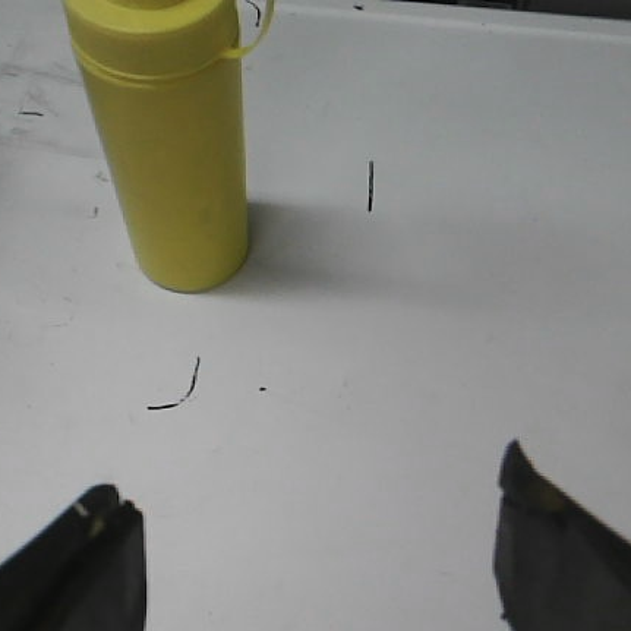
Please state the horizontal and vertical adjustment that aligns the gripper's axis with the bottle.
Answer:
left: 5.4 cm and up: 7.2 cm
Moving forward 30 cm along where it's aimed, does the hand stay short of the bottle? (Y/N)
Answer:
N
